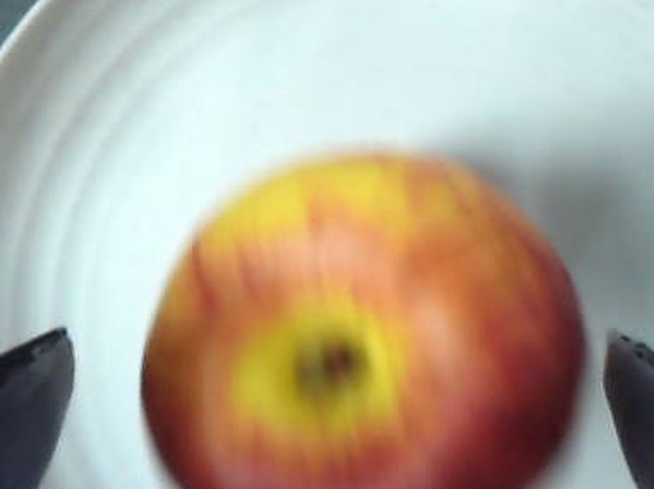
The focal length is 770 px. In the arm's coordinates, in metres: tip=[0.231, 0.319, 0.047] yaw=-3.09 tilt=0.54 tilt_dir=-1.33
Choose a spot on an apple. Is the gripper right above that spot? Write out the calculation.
Apple: pixel (364, 354)
Going straight down, the gripper lands at: (356, 351)
Offset right in the image ≈ 0.004 m
Offset up in the image ≈ 0.001 m
Image right, in the arm's axes = (cos(yaw), sin(yaw)) = (cos(-3.09), sin(-3.09)) = (-0.999, -0.052)
Image up, in the arm's axes = (-sin(yaw), cos(yaw)) = (0.052, -0.999)
Move = offset right × image right + offset up × image up = 0.004 × (-0.999, -0.052) + 0.001 × (0.052, -0.999) = (-0.004, -0.001) m
New position = tip + move = (0.231, 0.319) + (-0.004, -0.001) = (0.227, 0.318) m
Length of the move = √((-0.004)² + (-0.001)²) = 0.004 m
Lined up (within 0.02 m)? 0.004 < 0.02, so yes
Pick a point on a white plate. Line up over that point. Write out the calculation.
White plate: pixel (532, 6)
Going straight down, the gripper lands at: (356, 351)
Offset right in the image ≈ 0.035 m
Offset up in the image ≈ 0.075 m
Image right, in the arm's axes = (cos(yaw), sin(yaw)) = (cos(-3.09), sin(-3.09)) = (-0.999, -0.052)
Image up, in the arm's axes = (-sin(yaw), cos(yaw)) = (0.052, -0.999)
Move = offset right × image right + offset up × image up = 0.035 × (-0.999, -0.052) + 0.075 × (0.052, -0.999) = (-0.031, -0.077) m
New position = tip + move = (0.231, 0.319) + (-0.031, -0.077) = (0.200, 0.242) m
Length of the move = √((-0.031)² + (-0.077)²) = 0.083 m
Lined up already (within 0.02 m)? 0.083 ≥ 0.02, so no
